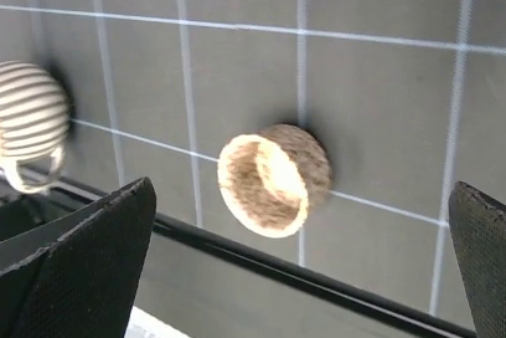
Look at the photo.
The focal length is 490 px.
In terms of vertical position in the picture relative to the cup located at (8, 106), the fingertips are further down.
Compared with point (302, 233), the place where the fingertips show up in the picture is higher.
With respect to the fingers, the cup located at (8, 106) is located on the left.
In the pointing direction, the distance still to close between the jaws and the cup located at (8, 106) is 20.9 cm.
